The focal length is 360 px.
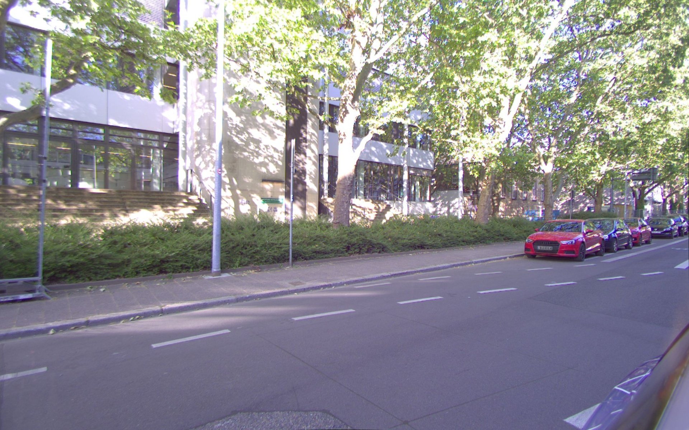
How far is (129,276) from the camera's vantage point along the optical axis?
280 inches

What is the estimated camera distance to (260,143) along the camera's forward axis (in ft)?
57.9

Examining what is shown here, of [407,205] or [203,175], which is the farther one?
[407,205]

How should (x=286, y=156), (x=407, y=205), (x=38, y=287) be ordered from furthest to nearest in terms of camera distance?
(x=407, y=205), (x=286, y=156), (x=38, y=287)

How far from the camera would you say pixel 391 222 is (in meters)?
14.4

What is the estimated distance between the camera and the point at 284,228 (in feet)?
35.5

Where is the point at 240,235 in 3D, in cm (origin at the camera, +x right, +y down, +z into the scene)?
(-257, 61, 924)

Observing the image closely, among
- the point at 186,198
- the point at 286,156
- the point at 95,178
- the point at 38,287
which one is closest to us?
the point at 38,287

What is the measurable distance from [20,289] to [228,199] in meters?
11.2

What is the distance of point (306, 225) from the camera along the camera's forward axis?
456 inches

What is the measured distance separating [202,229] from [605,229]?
635 inches

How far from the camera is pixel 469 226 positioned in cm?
1667

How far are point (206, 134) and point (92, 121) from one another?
19.2 ft

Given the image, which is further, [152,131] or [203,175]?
[152,131]

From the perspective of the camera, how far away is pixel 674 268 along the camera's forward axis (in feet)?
32.4

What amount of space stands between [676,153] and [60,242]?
43.5 metres

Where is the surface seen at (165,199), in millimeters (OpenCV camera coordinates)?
(-7354, -473, 14991)

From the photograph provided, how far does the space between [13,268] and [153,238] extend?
2478 millimetres

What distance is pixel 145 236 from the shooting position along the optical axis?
7918 millimetres

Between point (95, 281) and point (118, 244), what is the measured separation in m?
1.20

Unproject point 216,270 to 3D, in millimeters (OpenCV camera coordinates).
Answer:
(-2756, 1285, 7960)

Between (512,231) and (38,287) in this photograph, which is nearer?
(38,287)

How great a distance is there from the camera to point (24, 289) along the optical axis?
222 inches
